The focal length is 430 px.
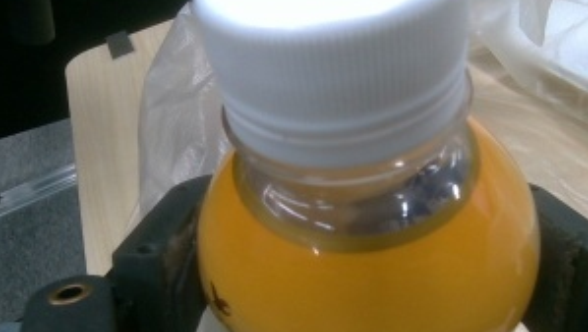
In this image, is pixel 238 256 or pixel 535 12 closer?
pixel 238 256

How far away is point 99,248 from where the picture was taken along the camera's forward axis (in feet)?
0.826

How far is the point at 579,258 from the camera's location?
69 mm

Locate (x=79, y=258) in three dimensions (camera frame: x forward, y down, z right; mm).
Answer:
(1100, 235, -541)

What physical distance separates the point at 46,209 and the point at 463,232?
4.548 ft

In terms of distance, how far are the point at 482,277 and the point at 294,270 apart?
29 millimetres

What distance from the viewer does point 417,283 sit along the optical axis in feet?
0.201

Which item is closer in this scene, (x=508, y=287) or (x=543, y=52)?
(x=508, y=287)

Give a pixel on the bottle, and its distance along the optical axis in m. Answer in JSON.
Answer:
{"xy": [360, 283], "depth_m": 0.062}

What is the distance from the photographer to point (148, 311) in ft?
0.231

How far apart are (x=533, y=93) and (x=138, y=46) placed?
0.332 meters

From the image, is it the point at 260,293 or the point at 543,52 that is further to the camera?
the point at 543,52

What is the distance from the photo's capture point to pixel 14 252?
1.147 metres

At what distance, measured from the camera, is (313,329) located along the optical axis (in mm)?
63

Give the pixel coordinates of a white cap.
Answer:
(331, 32)

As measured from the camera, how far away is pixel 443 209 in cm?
6.3

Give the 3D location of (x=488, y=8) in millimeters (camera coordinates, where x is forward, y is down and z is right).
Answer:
(211, -79, 98)

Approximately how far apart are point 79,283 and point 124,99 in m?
0.310

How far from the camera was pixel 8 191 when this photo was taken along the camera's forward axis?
1315 millimetres
